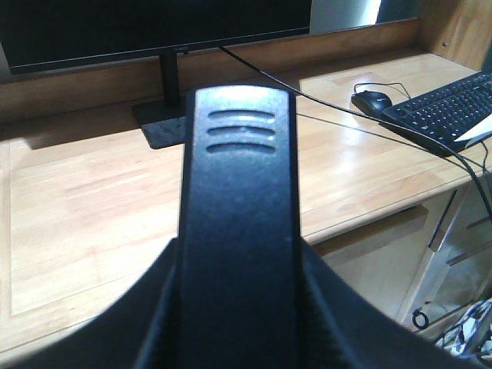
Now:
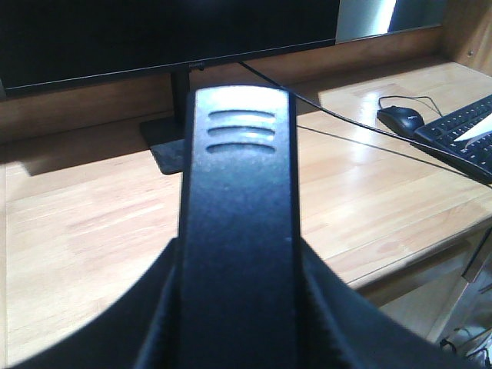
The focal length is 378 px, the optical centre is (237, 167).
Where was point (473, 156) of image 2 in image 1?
[432, 132]
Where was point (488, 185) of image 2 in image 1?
[445, 158]
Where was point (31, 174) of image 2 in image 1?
[32, 148]
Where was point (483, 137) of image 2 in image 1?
[444, 117]
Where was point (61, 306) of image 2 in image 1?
[59, 251]
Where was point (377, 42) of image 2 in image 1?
[357, 34]
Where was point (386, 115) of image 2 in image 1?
[358, 99]
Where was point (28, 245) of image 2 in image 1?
[29, 205]
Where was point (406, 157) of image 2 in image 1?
[373, 134]
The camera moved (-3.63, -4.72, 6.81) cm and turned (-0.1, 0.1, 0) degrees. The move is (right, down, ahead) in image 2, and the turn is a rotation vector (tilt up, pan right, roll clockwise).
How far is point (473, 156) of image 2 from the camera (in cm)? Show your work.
Same point in image 1: (432, 132)
Lens distortion: small
Without the rotation = (432, 132) rotated by (0.1, -0.1, 0) degrees = (431, 131)
Shift in x = 431 − 473 = -42 px
Pixels from centre = 431 − 237 = 194 px
Depth = (focal length × move right − pixels from centre × move ahead) ÷ shift = (378 × (-3.63) − 194 × 6.81) ÷ (-42) = (-1372.14 − 1321.14) ÷ (-42) = -2693.28 ÷ (-42) = 64.1 cm
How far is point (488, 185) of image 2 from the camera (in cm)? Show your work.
Same point in image 1: (445, 158)
Lens distortion: small
Without the rotation = (445, 158) rotated by (0.1, -0.1, 0) degrees = (444, 157)
Shift in x = 444 − 488 = -44 px
Pixels from centre = 444 − 237 = 207 px
Depth = (focal length × move right − pixels from centre × move ahead) ÷ shift = (378 × (-3.63) − 207 × 6.81) ÷ (-44) = (-1372.14 − 1409.67) ÷ (-44) = -2781.81 ÷ (-44) = 63.2 cm
